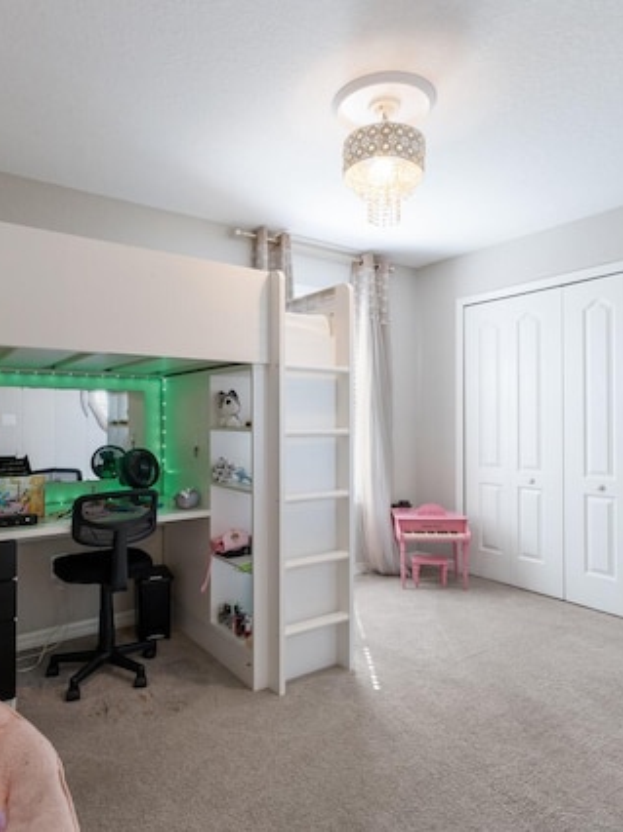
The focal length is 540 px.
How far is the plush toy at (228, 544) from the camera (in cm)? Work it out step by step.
Opposite edges: (210, 544), (251, 539)
Actual size ≈ 20.2 cm
Size in pixels = √((251 - 210)² + (544 - 539)²) = 41 px
Depth = focal length · actual size / size in pixels = 540 · 20.2 / 41 = 266.0 cm
